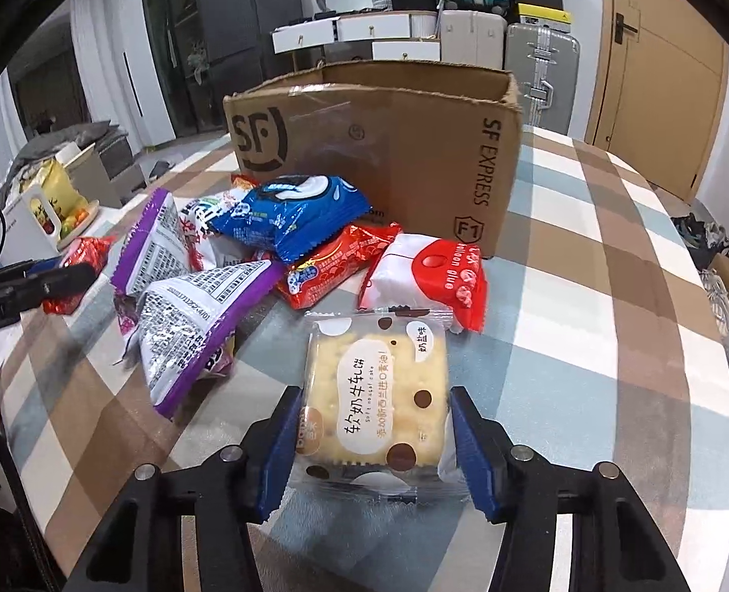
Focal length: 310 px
closest between the blue Oreo packet seen at x=285, y=212 and the purple-and-silver bag seen at x=189, y=318 - The purple-and-silver bag
the red-and-white packet seen at x=432, y=273 depth estimate - 0.147 m
the open SF cardboard box seen at x=386, y=136 distance from viewpoint - 0.148 m
further back: the point at x=456, y=531 or the point at x=310, y=222 - The point at x=310, y=222
Distance (the red-and-white packet seen at x=432, y=273, the blue Oreo packet seen at x=285, y=212) - 0.077 m
